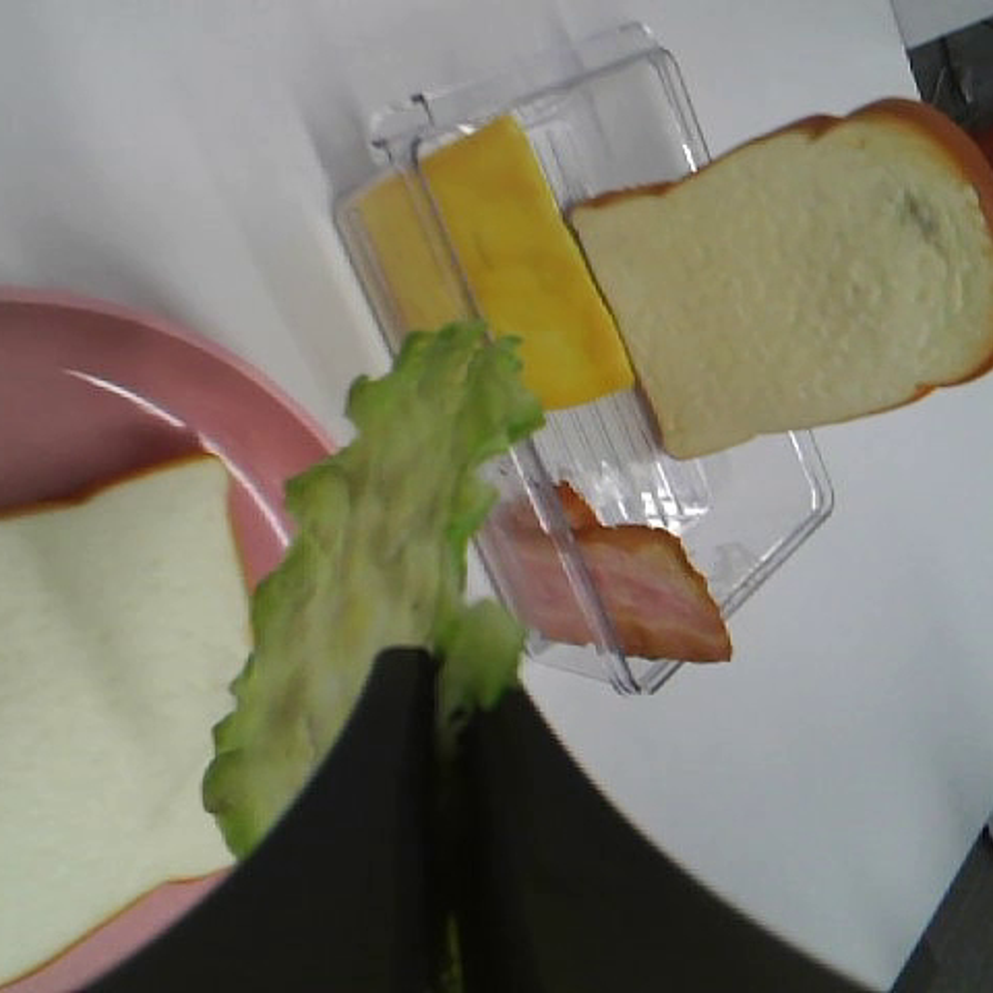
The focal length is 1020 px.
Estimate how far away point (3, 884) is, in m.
0.224
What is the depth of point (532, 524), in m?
0.322
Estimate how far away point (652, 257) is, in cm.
37.5
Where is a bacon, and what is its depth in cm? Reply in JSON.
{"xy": [663, 609], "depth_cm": 28.9}
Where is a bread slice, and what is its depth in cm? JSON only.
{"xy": [822, 278], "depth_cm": 34.3}
